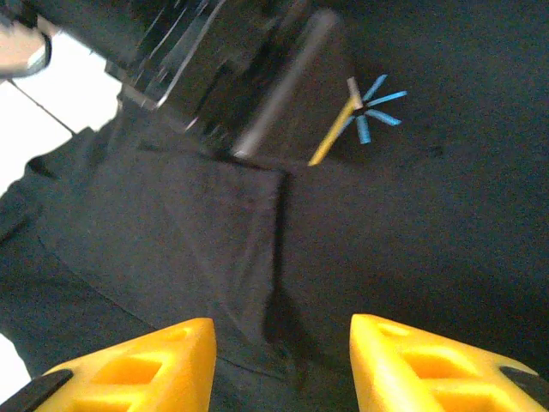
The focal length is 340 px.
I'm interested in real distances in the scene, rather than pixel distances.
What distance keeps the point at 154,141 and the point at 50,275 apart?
119 millimetres

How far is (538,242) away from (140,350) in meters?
0.158

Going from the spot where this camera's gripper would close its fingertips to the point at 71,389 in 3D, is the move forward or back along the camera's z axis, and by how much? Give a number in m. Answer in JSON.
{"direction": "back", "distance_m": 0.035}

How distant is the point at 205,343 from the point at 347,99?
10.9 centimetres

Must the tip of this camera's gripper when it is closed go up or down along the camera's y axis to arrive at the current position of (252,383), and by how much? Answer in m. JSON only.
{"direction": "down", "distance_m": 0.044}

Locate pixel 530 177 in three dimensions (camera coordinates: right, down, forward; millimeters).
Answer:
(119, -15, 156)

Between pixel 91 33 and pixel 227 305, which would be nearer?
pixel 91 33

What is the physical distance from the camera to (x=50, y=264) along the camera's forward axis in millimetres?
234

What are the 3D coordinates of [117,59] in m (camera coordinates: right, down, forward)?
(-0.052, -0.050, 0.112)

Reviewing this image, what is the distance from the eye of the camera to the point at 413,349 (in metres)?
0.069

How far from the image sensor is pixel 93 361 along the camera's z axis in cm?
6.7

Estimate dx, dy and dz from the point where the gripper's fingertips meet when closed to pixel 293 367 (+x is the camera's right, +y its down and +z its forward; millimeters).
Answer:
(7, 36, 58)

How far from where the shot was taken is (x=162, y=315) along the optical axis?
0.187 metres

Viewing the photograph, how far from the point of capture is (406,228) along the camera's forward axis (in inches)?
6.46

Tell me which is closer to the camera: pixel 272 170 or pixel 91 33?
pixel 91 33

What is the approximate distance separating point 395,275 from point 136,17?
0.142 m

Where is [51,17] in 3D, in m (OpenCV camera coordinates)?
(-0.066, -0.057, 0.099)

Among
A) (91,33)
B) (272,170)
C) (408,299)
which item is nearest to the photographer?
(91,33)

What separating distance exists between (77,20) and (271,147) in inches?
2.82

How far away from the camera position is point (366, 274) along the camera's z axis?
0.525 feet

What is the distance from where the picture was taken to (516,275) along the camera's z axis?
139 mm

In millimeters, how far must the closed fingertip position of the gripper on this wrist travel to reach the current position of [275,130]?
71

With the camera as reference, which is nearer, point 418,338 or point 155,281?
point 418,338

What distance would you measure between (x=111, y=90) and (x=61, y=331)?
0.224 m

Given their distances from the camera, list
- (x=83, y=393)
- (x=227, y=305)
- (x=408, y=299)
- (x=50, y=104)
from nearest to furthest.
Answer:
(x=83, y=393), (x=408, y=299), (x=227, y=305), (x=50, y=104)

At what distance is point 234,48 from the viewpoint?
0.099 meters

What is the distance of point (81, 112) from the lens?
320mm
